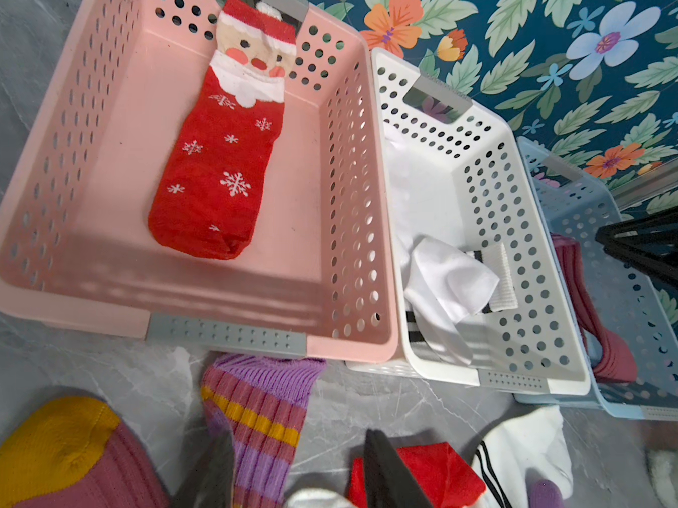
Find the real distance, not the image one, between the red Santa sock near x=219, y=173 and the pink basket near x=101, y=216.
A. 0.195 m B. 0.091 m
B.
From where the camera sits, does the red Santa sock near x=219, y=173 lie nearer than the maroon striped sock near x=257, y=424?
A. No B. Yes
A.
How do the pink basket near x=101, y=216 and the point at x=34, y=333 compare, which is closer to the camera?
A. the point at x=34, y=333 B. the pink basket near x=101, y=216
A.
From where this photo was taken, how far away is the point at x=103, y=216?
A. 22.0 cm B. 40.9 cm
A.
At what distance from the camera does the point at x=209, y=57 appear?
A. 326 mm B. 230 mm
A.
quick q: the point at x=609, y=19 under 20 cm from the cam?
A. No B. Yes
A.
